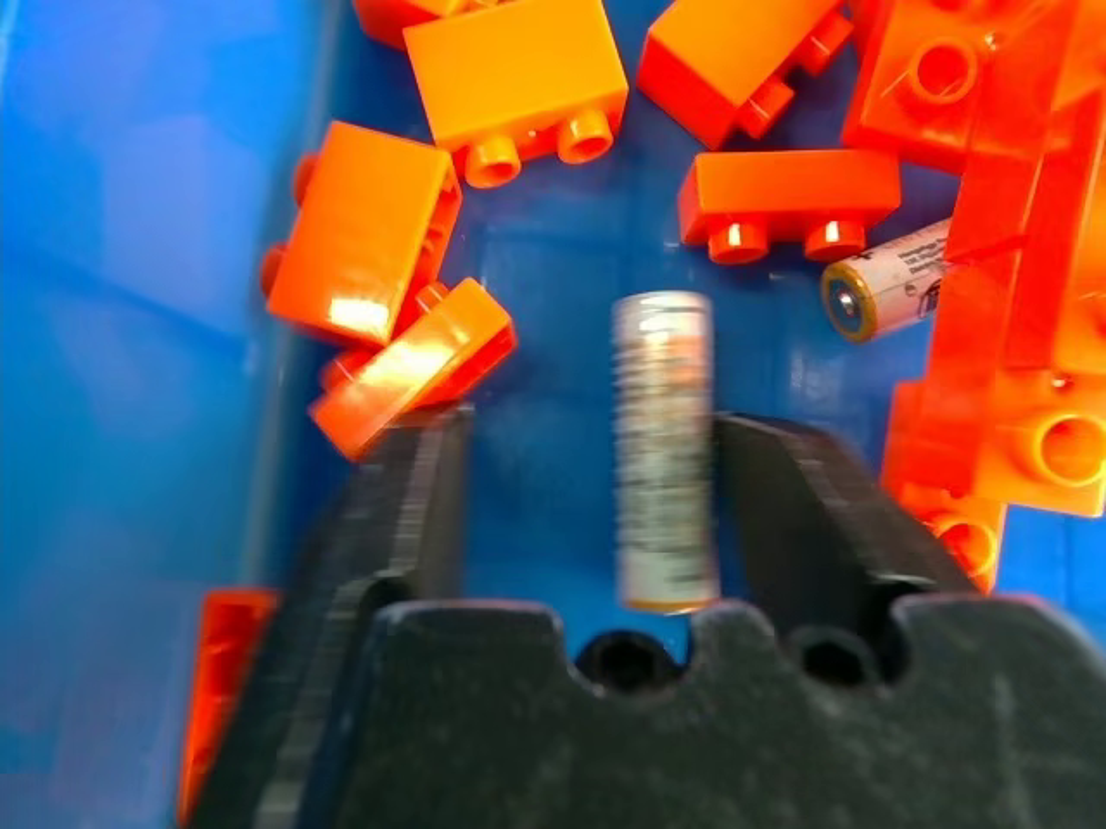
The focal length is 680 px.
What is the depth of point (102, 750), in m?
0.083
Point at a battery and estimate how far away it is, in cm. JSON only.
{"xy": [877, 292], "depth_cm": 10.4}
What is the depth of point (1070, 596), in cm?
11.0
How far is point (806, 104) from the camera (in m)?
0.121
